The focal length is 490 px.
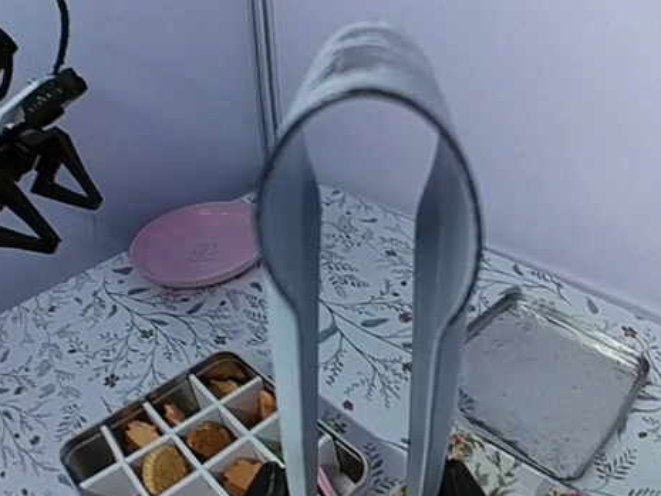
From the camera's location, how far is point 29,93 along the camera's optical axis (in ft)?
1.050

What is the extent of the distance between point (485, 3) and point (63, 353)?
63.6 centimetres

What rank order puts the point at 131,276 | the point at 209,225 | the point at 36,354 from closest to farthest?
1. the point at 36,354
2. the point at 131,276
3. the point at 209,225

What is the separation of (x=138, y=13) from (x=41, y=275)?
41.7 centimetres

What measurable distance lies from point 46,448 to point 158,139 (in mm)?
497

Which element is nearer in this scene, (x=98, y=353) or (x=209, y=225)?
(x=98, y=353)

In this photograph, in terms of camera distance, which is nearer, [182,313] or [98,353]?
[98,353]

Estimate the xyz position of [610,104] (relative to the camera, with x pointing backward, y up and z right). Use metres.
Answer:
(-0.443, 0.153, 0.299)

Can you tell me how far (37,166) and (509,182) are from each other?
539 millimetres

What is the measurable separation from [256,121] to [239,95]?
62mm

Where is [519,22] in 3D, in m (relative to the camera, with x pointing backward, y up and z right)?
(-0.478, 0.256, 0.212)

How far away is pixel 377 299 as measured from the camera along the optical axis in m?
0.552

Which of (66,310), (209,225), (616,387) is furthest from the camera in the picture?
(209,225)

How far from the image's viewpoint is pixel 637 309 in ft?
1.654

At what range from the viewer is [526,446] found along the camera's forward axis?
362 millimetres

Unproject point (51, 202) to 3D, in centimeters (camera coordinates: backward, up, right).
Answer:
(-63.1, 6.4, -41.0)

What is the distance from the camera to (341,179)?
798 millimetres

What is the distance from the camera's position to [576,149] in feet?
1.623

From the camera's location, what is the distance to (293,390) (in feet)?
0.214

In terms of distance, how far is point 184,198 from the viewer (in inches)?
31.39

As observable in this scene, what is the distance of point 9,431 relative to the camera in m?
0.395

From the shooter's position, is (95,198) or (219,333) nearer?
(95,198)

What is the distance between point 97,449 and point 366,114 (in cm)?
56.9
